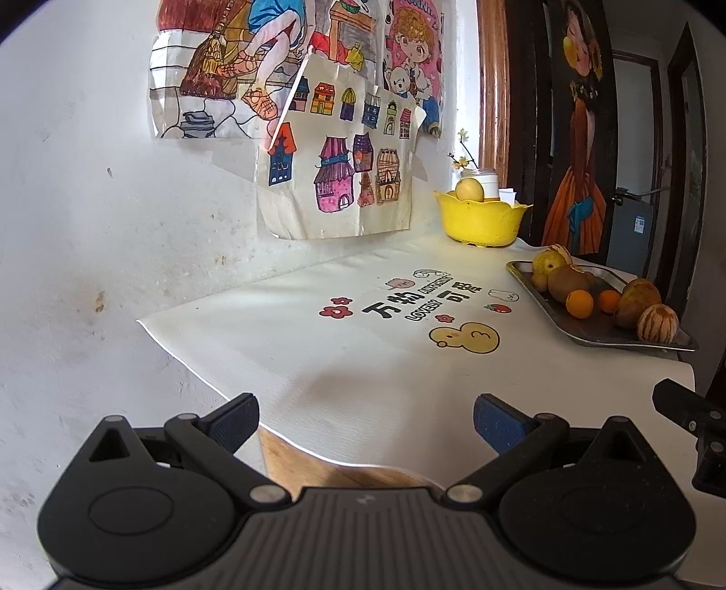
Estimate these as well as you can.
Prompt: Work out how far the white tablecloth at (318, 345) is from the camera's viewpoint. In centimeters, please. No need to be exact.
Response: Roughly 27 centimeters.

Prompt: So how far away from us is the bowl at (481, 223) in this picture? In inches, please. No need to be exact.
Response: About 25 inches from the camera.

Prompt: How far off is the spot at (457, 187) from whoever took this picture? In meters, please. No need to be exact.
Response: Around 0.61 meters.

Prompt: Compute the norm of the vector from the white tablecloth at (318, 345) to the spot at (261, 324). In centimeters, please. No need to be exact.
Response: My estimate is 6 centimeters.

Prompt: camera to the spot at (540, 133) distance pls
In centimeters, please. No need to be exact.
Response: About 84 centimeters.

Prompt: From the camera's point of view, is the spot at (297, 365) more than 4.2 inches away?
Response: Yes

